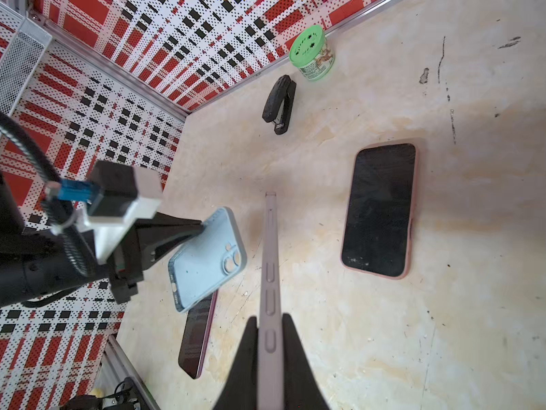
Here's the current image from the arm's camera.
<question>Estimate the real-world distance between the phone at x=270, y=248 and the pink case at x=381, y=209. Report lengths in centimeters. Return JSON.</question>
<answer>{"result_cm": 20.4}</answer>
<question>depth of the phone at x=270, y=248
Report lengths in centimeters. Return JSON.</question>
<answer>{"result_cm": 11.2}</answer>
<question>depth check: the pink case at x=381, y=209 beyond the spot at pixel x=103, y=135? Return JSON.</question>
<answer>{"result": false}</answer>
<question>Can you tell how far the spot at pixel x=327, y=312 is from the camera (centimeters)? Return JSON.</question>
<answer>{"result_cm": 29.0}</answer>
